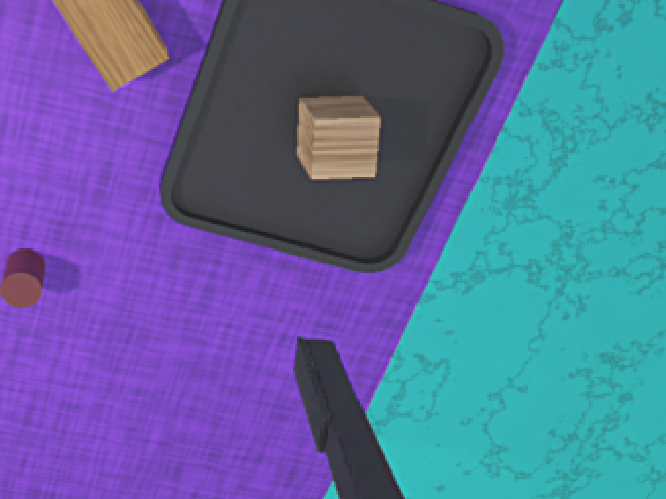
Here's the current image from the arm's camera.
> the depth at the cube at pixel (339, 137)? A rough figure will do. Write numbers in words.
Forty-five centimetres
> Taking the cylinder at pixel (23, 278) as the reference, how far behind it is the surface at (601, 225) in depth? A rough figure will do. Write numbers in words.
One hundred thirty-three centimetres
> how far away is the block at pixel (98, 5) from the cube at pixel (339, 137)
A rough figure will do. Write numbers in words.
Fifteen centimetres
> Depth-wise, the block at pixel (98, 5) or the tray at pixel (324, 51): which comes first?
The block
> Report the depth value at the surface at (1, 188). A rough figure will do. Write numbers in words.
Forty-five centimetres
> How do the surface at (392, 182) and the surface at (504, 438) compare, which is closer to the camera?
The surface at (392, 182)
